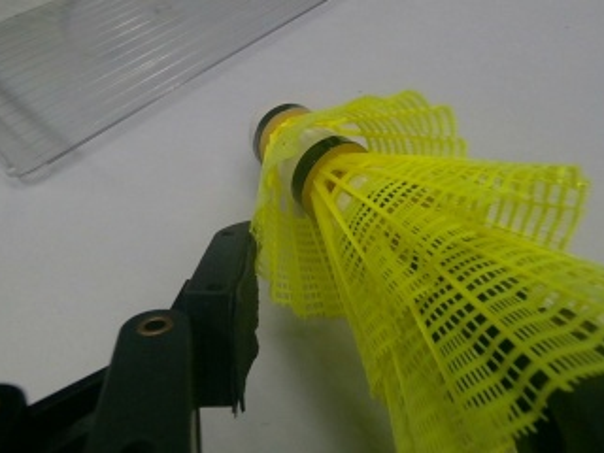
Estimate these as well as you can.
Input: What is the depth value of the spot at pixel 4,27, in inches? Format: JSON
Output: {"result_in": 10.1}
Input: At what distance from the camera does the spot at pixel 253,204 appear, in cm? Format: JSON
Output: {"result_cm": 15.3}
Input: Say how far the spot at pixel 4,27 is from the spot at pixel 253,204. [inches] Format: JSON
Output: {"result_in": 9.1}
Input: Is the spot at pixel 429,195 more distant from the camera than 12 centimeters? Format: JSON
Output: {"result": false}
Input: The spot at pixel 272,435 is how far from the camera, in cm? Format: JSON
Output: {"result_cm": 10.5}
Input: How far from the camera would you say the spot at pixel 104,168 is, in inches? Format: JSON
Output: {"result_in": 6.8}
